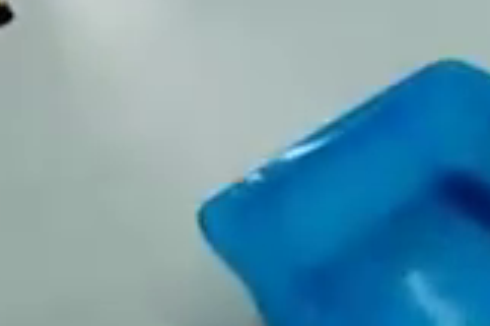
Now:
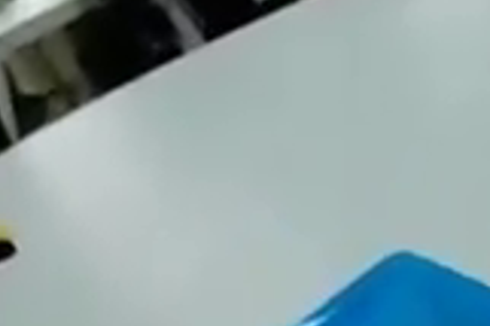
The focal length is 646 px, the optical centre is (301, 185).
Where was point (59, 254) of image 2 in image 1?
[78, 70]
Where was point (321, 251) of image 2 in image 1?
[357, 71]
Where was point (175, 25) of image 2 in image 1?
out of view
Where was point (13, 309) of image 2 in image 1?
[22, 124]
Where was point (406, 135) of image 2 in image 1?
out of view
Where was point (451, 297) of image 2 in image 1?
out of view
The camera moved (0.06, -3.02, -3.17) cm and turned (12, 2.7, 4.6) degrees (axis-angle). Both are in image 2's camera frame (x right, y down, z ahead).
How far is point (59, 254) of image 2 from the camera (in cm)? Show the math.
Match in image 1: (78, 70)
Lens distortion: too large to triangulate
Depth by eye ≈ 48.5 cm
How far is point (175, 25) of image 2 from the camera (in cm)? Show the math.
Match in image 1: out of view, so can't triangulate
Depth by eye ≈ 228.9 cm
